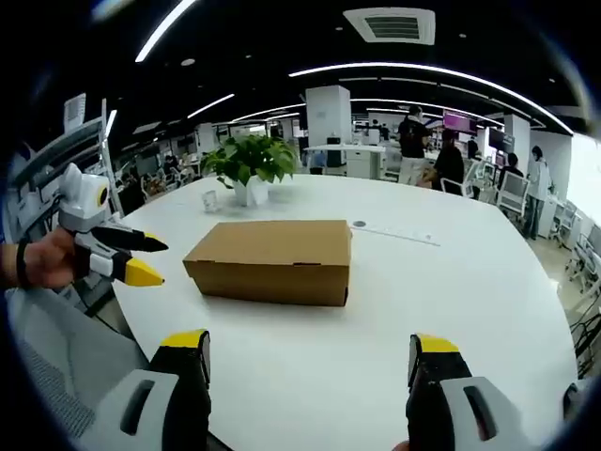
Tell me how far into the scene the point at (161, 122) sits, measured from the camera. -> approximately 3.94 m
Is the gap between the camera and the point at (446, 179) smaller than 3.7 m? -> yes
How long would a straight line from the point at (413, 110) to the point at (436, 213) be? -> approximately 2.46 m
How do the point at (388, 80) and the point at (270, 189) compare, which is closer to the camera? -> the point at (270, 189)
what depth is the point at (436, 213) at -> approximately 0.63 m
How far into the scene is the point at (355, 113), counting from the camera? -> approximately 5.26 m
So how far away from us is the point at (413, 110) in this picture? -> approximately 2.05 m
